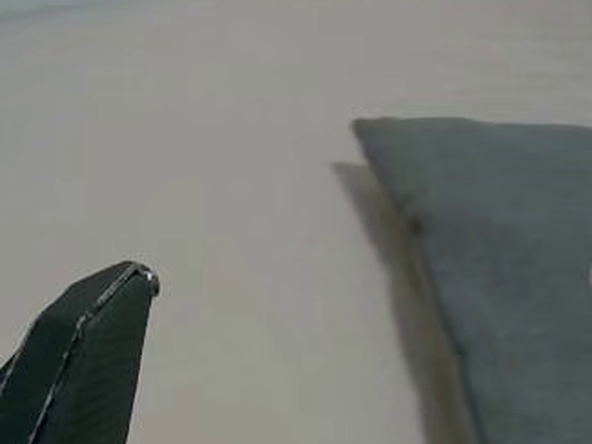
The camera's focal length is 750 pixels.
Operator: Which has the larger depth value, the spot at (490, 392) or the spot at (410, 177)?
Robot: The spot at (410, 177)
Operator: Could you check which is nearer to the camera, the spot at (591, 237) or the spot at (246, 315)?
Robot: The spot at (591, 237)
Operator: How far does the spot at (425, 366) lie from the point of view of this shot in centimeters?
Robot: 45.9 centimetres
Operator: Depth comparison between the spot at (357, 353) and the spot at (124, 366): which is farther?
Robot: The spot at (357, 353)
